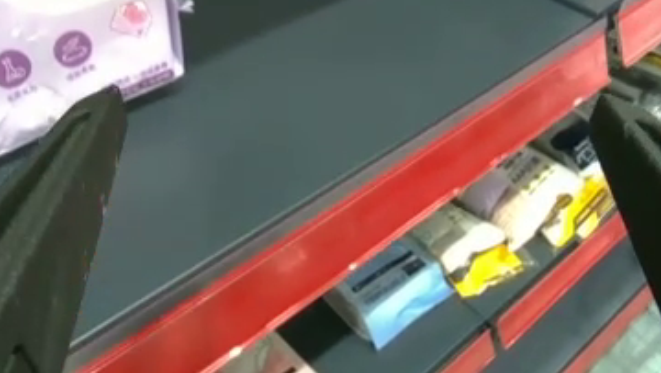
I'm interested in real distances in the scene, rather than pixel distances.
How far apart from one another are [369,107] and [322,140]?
0.132 feet

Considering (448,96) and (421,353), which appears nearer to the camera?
(448,96)

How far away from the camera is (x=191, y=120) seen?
0.353 metres

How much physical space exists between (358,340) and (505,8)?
43.1 centimetres

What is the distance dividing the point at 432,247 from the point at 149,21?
20.57 inches

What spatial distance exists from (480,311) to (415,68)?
1.484ft

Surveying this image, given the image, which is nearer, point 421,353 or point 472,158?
point 472,158

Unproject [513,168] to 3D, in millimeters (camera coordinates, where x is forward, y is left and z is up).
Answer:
(808, -244, 25)

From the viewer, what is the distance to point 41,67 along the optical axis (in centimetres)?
30.3

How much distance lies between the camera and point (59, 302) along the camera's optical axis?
0.095 m

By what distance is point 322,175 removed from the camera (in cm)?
31.9

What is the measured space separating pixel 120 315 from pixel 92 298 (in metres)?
0.017

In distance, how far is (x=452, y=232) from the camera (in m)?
0.772

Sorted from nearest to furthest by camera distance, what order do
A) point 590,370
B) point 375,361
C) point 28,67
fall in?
point 28,67, point 375,361, point 590,370

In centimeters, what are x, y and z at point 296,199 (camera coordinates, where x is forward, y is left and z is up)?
(30.9, 1.8, -0.6)

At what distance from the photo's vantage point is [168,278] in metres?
0.279

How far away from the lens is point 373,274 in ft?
2.383

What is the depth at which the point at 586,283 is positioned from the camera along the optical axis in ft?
4.049

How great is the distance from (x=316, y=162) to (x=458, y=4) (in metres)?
0.199

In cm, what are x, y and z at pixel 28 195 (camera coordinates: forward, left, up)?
(9.6, 4.9, -0.1)

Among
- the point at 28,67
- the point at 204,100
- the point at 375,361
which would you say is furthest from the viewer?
the point at 375,361

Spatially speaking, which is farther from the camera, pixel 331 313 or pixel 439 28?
pixel 331 313

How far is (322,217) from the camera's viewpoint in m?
0.310
